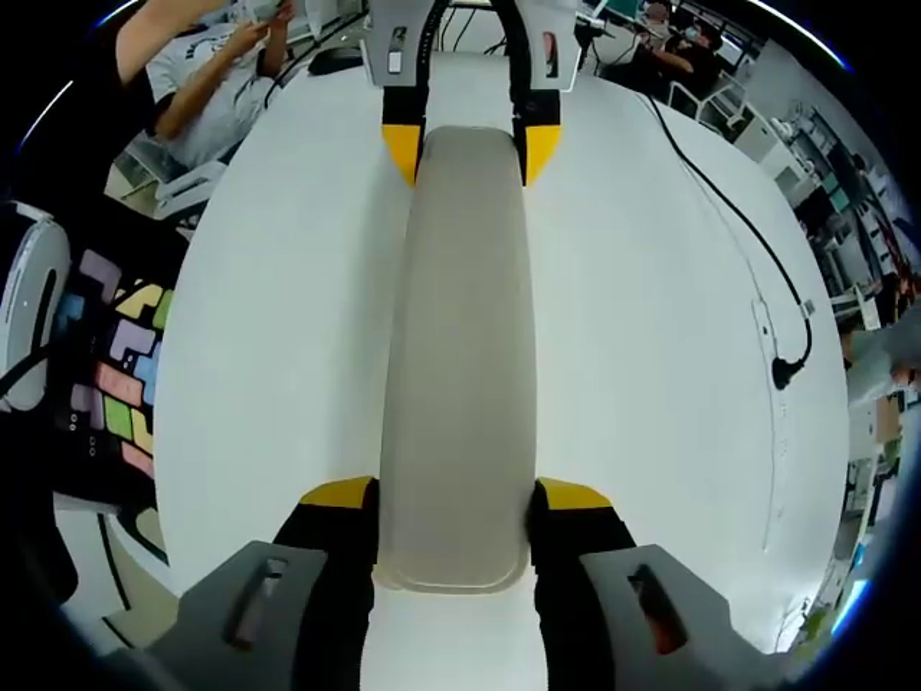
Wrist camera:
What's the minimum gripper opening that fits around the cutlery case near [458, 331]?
About 2.0 in.
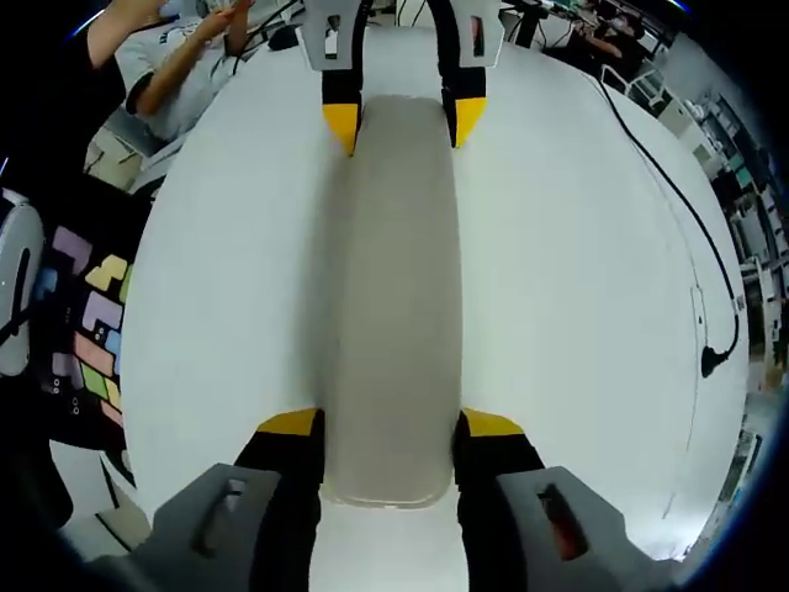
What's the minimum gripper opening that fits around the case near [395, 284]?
About 2.0 in.
